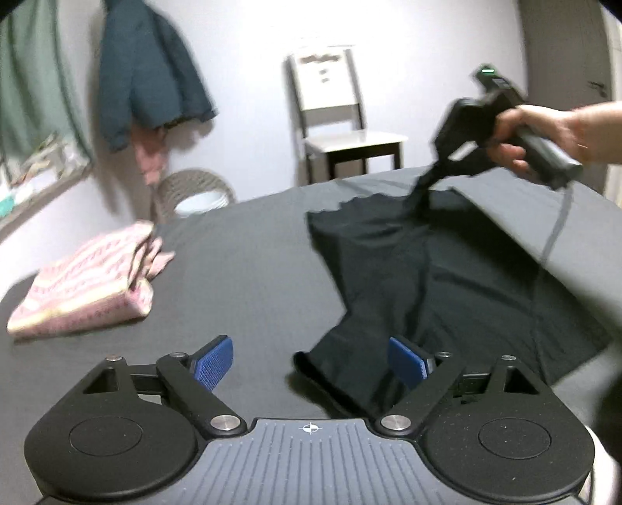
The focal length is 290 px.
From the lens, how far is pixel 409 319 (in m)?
0.259

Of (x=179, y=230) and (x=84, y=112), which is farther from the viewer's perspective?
(x=84, y=112)

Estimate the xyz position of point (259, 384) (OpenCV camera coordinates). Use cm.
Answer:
(-4.2, 9.4, 22.6)

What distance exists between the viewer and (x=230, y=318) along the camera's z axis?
0.959 feet

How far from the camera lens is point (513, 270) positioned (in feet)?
0.936

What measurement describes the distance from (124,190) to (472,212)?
5.150 feet

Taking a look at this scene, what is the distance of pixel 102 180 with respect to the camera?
3.429ft

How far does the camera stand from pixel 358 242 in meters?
0.357

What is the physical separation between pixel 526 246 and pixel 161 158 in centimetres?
135.0

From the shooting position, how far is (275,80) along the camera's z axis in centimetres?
130.9

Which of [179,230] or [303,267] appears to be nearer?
[303,267]

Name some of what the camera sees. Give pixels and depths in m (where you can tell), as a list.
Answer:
- chair (341, 128): 1.522 m
- folded pink patterned garment (89, 286): 0.294 m
- black garment (447, 279): 0.292 m
- hanging teal jacket (147, 74): 0.807 m
- grey bed sheet (248, 272): 0.355 m
- woven basket (192, 190)

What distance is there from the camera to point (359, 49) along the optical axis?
129.8 cm

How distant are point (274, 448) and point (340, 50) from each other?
175.2 centimetres

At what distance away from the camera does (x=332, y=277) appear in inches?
12.92

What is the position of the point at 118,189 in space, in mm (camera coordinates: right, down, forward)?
(-986, -418, 1220)

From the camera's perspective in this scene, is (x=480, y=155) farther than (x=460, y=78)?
No

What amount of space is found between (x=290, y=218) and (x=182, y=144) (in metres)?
1.257
